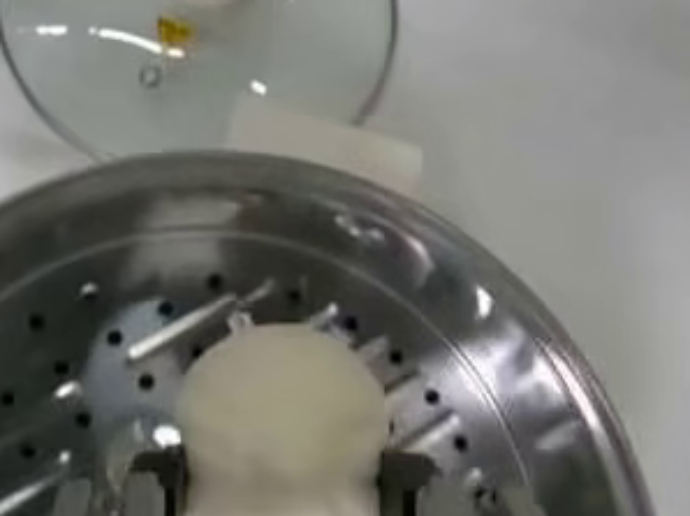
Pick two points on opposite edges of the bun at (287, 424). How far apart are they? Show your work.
Actual size: about 6.5 cm
Opposite edges: (179, 424), (390, 424)
Size in the image = 390 - 179 = 211 px
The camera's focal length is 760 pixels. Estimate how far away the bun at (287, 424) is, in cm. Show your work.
Distance = focal length * actual size / size in the image = 760 * 6.5 / 211 = 23.4 cm
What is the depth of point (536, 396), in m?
0.282
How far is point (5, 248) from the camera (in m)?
0.272
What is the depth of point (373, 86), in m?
0.533
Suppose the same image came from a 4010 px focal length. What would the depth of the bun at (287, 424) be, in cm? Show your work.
Distance = focal length * actual size / size in the image = 4010 * 6.5 / 211 = 123.5 cm
